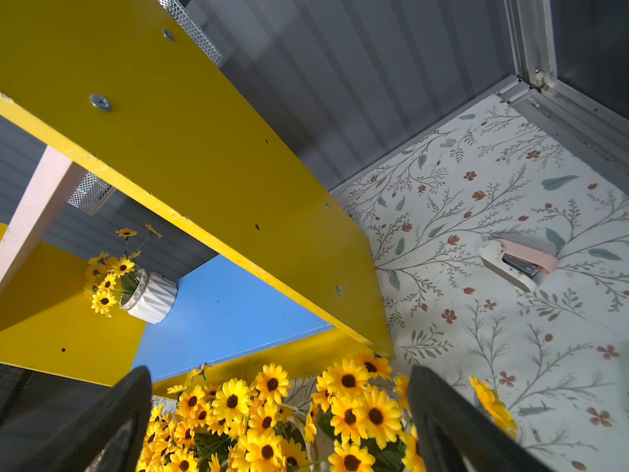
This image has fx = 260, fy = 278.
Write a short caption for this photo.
A gripper's view of yellow flowers, a painted shelf unit and a stapler on a patterned surface.
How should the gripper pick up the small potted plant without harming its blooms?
Grip the pot, not the flowers
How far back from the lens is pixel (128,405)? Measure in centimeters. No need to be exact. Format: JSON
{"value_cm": 7}
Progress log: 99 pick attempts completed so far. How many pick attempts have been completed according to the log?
99 pick attempts
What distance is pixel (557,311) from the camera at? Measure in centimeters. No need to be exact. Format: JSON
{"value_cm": 31}
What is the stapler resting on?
The white surface with a leaf and flower pattern
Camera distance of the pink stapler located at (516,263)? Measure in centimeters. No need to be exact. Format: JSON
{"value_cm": 33}
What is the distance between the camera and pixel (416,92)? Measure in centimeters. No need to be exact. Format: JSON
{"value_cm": 53}
